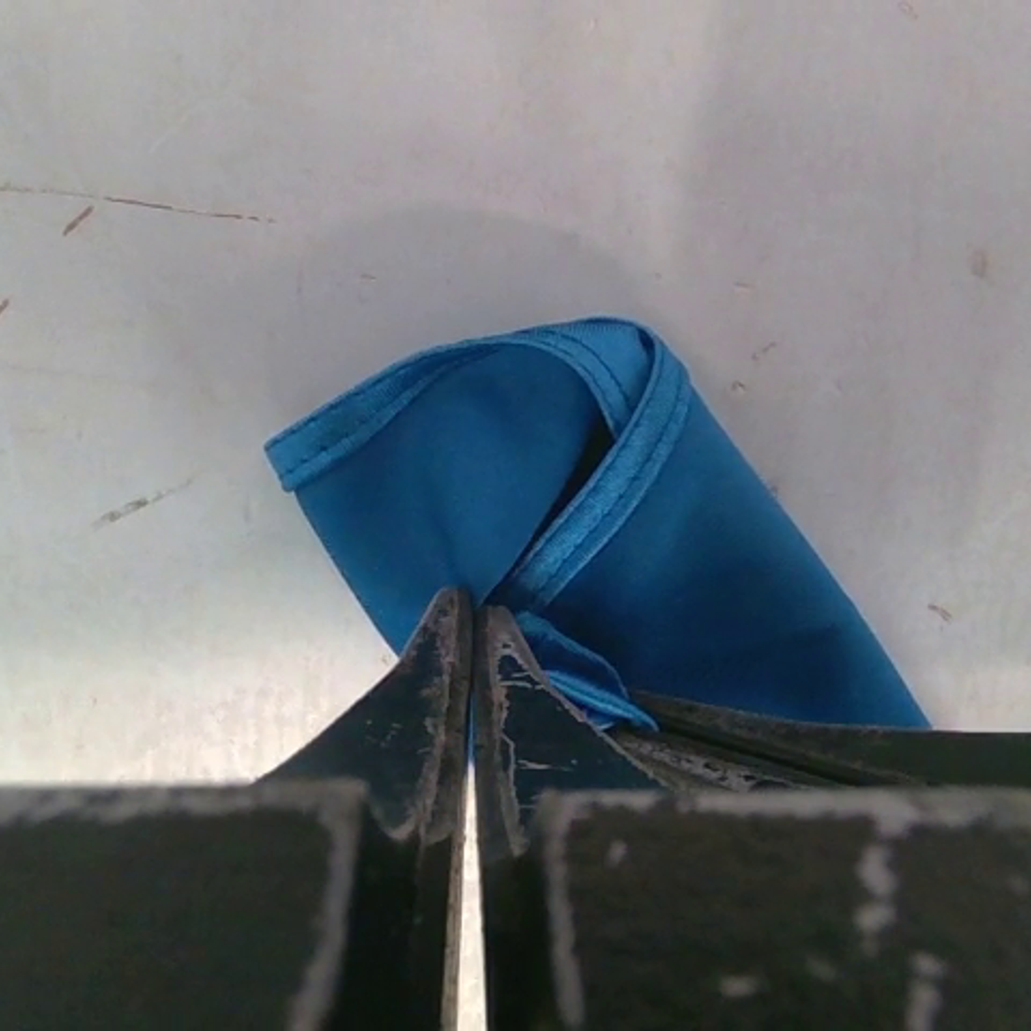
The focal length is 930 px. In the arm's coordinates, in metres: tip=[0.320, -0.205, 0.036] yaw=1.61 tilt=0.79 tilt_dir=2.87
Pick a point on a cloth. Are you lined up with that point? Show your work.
Cloth: pixel (529, 473)
Where the gripper would land, going straight down: (434, 594)
Error right in the picture ≈ 0.010 m
Error up in the picture ≈ 0.025 m
Picture right, in the arm's axes = (cos(yaw), sin(yaw)) = (cos(1.61), sin(1.61)) = (-0.039, 0.999)
Picture up, in the arm's axes = (-sin(yaw), cos(yaw)) = (-0.999, -0.039)
Move = error right × picture right + error up × picture up = 0.010 × (-0.039, 0.999) + 0.025 × (-0.999, -0.039) = (-0.025, 0.009) m
New position = tip + move = (0.320, -0.205) + (-0.025, 0.009) = (0.295, -0.196) m
Length of the move = √((-0.025)² + 0.009²) = 0.027 m
Lined up (within 0.02 m)? 0.027 ≥ 0.02, so no
